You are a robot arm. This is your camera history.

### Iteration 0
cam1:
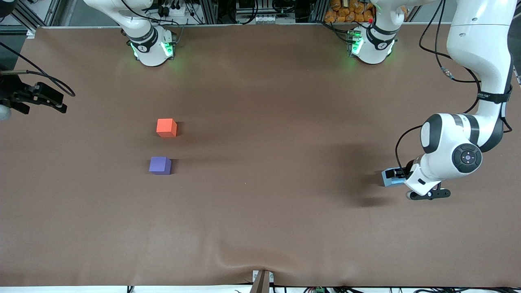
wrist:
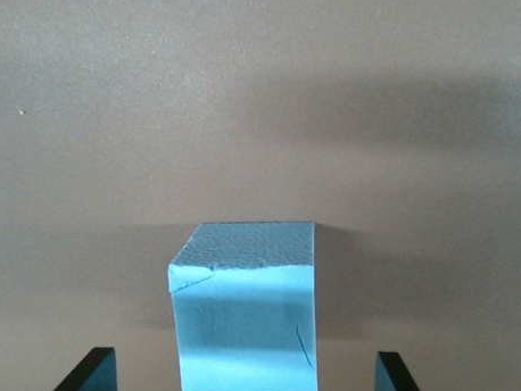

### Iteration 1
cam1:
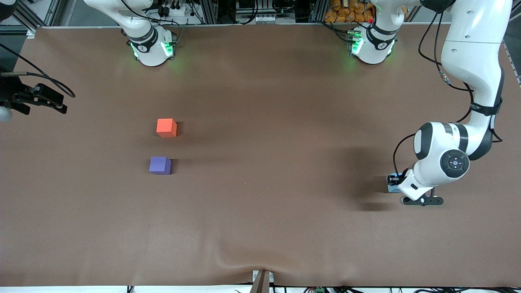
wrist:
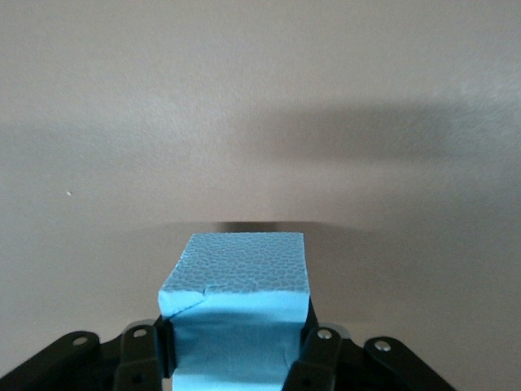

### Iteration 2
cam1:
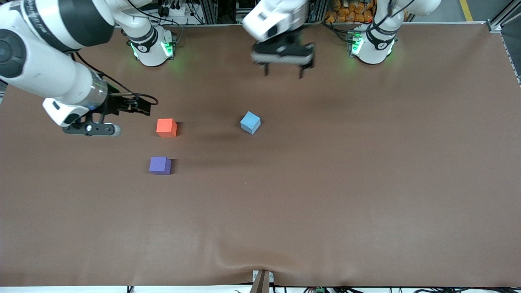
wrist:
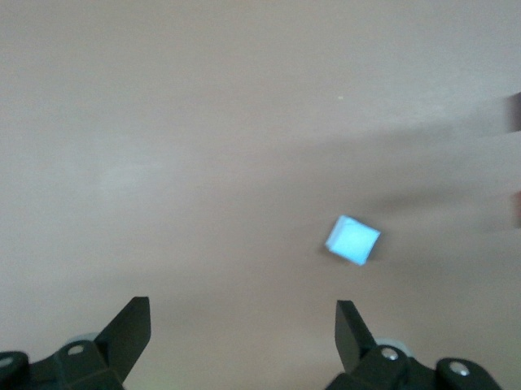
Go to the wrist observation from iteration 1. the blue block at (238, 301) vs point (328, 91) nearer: The blue block at (238, 301).
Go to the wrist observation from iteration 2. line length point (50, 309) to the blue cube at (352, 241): 61 centimetres.
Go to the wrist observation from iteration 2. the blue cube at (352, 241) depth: 55 centimetres.
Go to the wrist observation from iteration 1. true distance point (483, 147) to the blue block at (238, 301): 16 centimetres.
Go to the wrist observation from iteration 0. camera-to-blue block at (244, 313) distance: 18 centimetres.
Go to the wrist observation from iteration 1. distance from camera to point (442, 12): 17 centimetres.
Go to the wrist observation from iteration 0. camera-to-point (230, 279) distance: 18 centimetres.
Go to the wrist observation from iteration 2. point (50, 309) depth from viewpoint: 63 centimetres.
